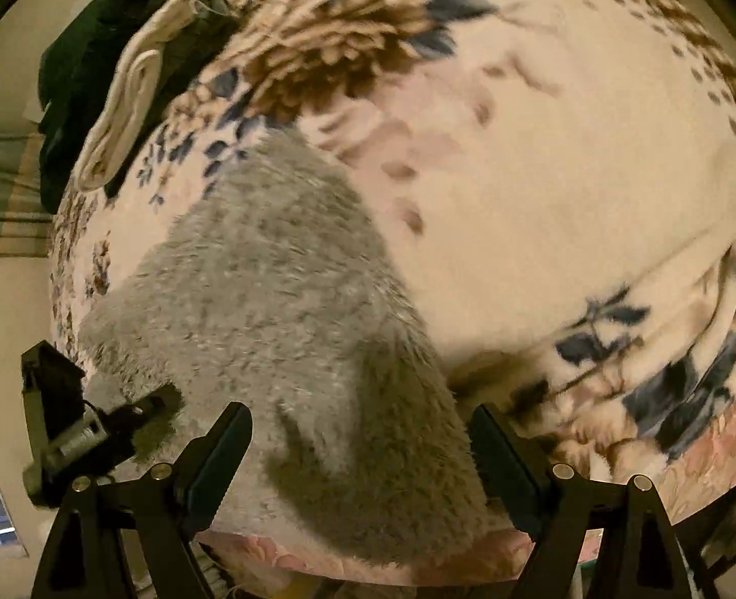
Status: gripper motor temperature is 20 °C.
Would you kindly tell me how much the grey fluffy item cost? I'm sorry, but I can't tell the price of the grey fluffy item from the photo.
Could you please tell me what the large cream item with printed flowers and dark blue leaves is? A floral blanket
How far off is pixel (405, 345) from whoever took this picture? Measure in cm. 13.2 cm
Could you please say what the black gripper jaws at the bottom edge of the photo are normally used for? Grasping and holding objects
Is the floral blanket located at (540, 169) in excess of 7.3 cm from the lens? yes
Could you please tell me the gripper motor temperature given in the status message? The gripper motor temperature is reported as 20 °C.
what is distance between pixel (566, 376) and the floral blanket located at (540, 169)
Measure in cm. 8.8 cm
